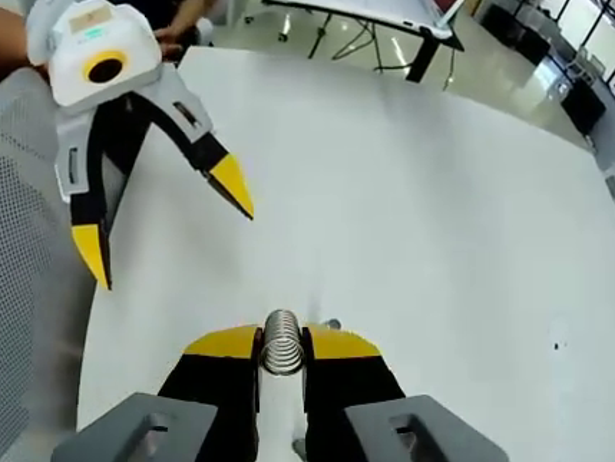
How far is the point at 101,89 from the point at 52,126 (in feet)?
0.39

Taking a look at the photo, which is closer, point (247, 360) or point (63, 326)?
point (247, 360)

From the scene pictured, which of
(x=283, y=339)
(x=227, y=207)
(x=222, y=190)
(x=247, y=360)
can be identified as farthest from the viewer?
(x=227, y=207)

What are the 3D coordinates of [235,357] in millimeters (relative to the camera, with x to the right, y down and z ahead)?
(-21, 40, 86)

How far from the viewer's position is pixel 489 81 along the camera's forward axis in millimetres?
2389

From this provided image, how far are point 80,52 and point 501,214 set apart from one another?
0.52 m

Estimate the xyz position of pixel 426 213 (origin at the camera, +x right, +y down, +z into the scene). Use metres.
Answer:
(0.150, -0.019, 0.363)

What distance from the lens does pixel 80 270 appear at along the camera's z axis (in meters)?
0.24

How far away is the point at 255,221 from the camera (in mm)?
305

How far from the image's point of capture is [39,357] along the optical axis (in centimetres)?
17.4

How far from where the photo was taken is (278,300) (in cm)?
27.6

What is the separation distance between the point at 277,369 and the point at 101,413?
22.0 cm

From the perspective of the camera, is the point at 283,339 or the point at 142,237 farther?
the point at 142,237

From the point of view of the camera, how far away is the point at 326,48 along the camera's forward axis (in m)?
1.83

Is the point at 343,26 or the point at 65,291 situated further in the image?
the point at 343,26

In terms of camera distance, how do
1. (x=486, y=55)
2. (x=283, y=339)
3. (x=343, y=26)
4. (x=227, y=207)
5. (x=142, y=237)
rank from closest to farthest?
(x=283, y=339)
(x=142, y=237)
(x=227, y=207)
(x=343, y=26)
(x=486, y=55)

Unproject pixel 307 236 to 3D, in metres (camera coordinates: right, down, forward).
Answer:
(0.000, 0.005, 0.312)

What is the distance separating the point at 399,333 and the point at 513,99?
10.585 feet

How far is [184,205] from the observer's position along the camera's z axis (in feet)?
0.96

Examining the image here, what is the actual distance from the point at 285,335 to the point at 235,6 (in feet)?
7.29

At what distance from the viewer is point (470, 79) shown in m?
2.26

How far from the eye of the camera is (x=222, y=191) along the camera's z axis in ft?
0.69

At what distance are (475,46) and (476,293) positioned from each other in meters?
3.80
